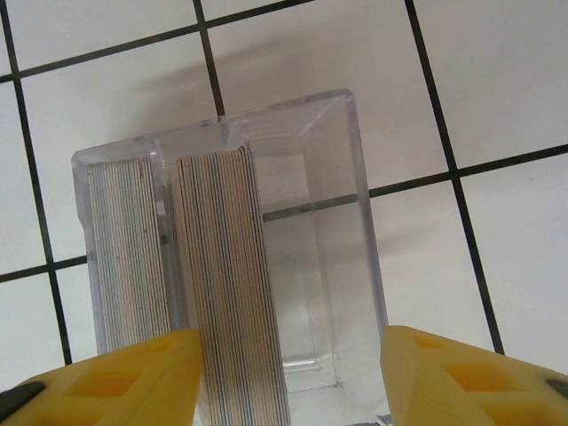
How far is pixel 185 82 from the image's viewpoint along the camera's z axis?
0.172m

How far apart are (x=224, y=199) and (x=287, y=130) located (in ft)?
0.251

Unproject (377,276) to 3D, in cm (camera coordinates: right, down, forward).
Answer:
(4.3, 2.8, 16.2)

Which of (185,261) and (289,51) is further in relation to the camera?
(289,51)

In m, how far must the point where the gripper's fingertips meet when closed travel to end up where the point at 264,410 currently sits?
0.024

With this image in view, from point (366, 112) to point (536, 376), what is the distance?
129 mm

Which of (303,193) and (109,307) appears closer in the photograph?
(109,307)

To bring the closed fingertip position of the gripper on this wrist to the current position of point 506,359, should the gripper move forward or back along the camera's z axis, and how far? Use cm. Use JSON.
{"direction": "back", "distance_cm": 2.4}

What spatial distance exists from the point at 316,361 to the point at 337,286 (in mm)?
36

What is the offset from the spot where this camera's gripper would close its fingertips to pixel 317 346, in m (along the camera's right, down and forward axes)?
(0.013, 0.026, 0.069)

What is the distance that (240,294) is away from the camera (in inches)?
3.93

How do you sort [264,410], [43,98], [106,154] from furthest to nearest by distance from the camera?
1. [43,98]
2. [106,154]
3. [264,410]

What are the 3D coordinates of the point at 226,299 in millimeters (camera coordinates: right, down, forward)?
(-16, 23, 100)

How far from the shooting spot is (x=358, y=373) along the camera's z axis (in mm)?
160

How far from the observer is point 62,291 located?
171mm

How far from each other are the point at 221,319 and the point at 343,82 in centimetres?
12.4

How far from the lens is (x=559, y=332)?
15.5 centimetres

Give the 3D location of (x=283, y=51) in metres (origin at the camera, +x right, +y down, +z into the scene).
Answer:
(0.000, -0.080, 0.169)

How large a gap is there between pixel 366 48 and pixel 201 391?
16.0cm

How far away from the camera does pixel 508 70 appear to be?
16.2 centimetres

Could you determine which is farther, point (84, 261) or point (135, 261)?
point (84, 261)

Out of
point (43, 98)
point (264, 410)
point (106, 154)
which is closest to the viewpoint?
point (264, 410)

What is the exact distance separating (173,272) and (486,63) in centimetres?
16.6

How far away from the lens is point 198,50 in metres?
0.172

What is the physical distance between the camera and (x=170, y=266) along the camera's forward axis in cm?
10.7

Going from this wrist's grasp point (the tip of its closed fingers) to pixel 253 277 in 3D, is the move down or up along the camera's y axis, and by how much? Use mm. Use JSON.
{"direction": "up", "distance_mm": 17}

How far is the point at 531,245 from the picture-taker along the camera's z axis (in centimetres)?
15.8
